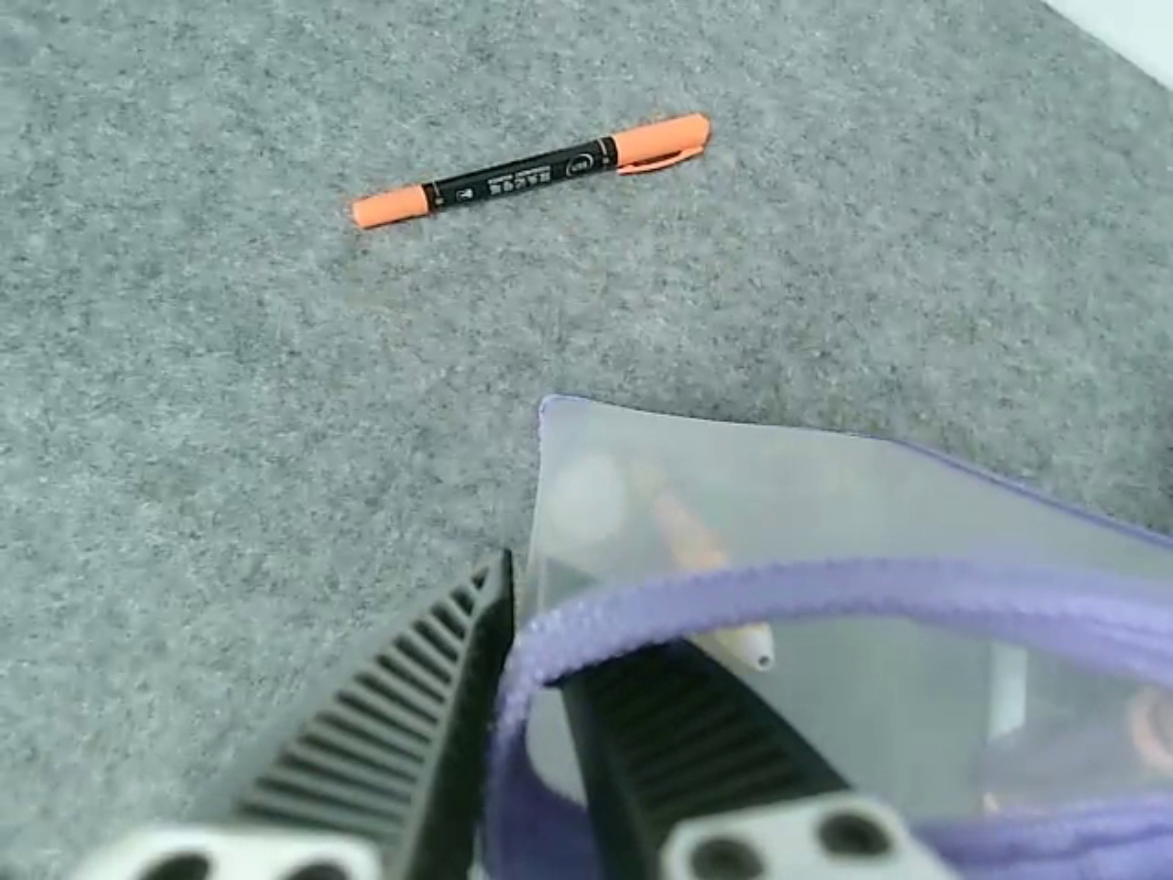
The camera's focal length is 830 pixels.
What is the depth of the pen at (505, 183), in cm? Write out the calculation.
Physical size ≈ 14.1 cm
Edge pixels: (356, 221), (708, 133)
Apparent size = √((708 - 356)² + (221 - 133)²) = 363 px
Distance = focal length × physical size / apparent size = 830 × 14.1 / 363 = 32.2 cm
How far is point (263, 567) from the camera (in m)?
0.267
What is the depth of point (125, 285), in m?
0.277
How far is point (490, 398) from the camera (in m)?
0.294
